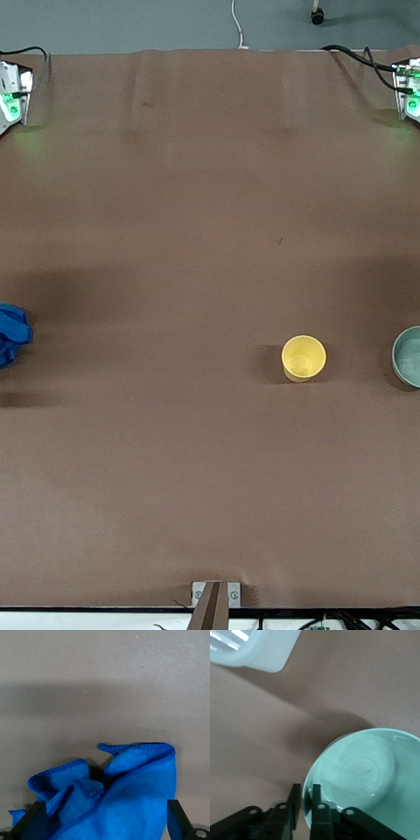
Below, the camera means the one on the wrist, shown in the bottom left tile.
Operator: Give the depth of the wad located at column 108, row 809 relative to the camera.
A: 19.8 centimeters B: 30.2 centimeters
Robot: A
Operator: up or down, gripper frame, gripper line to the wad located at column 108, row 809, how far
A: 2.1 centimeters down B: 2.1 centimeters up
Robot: A
